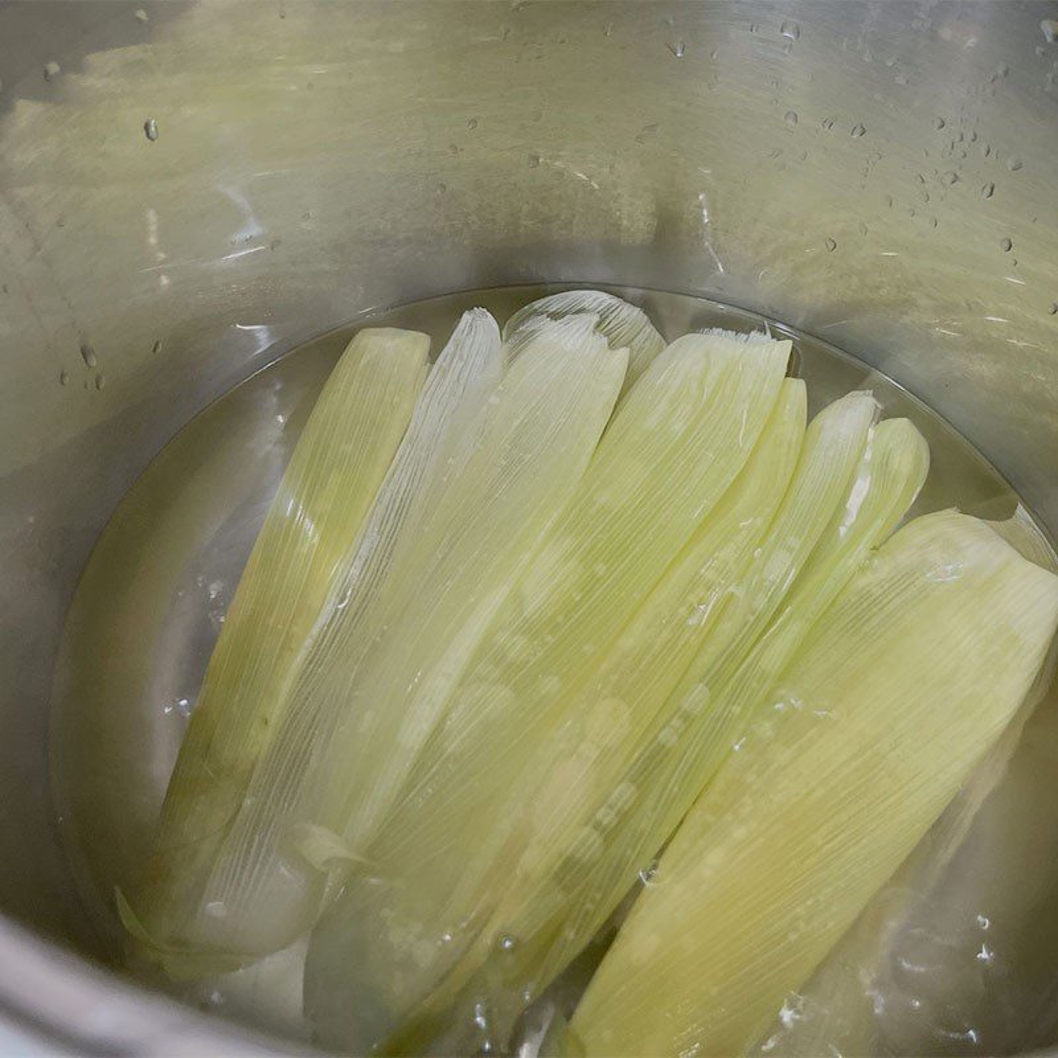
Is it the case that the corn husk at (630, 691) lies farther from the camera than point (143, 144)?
no
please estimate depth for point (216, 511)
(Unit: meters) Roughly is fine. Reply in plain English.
About 0.45 meters.
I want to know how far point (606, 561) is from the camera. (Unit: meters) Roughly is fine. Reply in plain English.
Approximately 0.36 meters.
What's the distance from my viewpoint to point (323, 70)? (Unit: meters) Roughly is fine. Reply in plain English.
Roughly 0.42 meters.
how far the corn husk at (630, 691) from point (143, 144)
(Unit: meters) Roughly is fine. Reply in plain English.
It comes to 0.20 meters.
